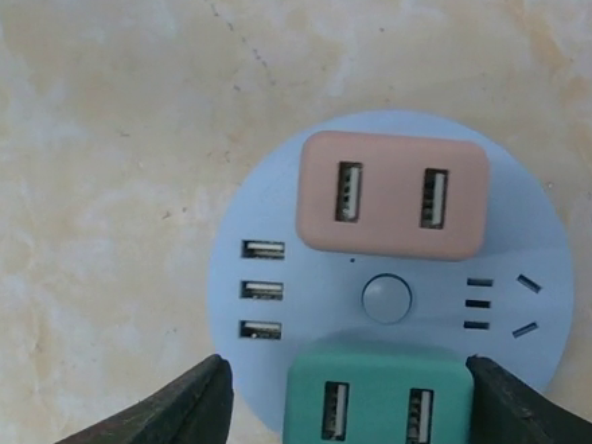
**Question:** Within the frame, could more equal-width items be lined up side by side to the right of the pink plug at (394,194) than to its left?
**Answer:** no

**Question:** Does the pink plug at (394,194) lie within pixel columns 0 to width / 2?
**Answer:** no

